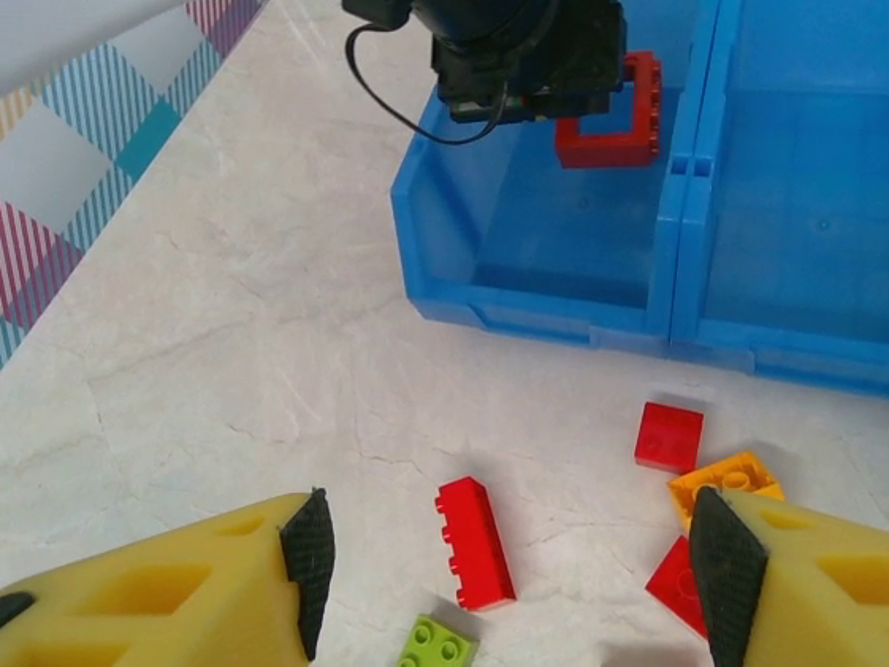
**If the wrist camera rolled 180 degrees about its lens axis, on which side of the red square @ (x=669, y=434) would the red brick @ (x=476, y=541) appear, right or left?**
right

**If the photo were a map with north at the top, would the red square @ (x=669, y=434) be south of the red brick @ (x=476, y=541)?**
no

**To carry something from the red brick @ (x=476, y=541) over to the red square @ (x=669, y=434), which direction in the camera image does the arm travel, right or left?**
right

